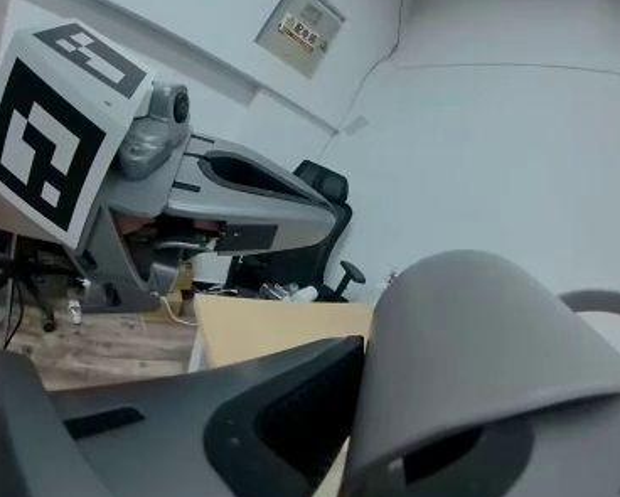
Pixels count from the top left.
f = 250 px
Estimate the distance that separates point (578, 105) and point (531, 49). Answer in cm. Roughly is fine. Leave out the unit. 42
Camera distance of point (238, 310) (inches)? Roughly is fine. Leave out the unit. 19
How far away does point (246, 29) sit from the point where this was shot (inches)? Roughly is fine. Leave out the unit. 44
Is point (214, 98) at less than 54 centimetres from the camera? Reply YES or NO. NO
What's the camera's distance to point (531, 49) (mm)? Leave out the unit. 697
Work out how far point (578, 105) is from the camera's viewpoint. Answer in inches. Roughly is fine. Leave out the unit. 22
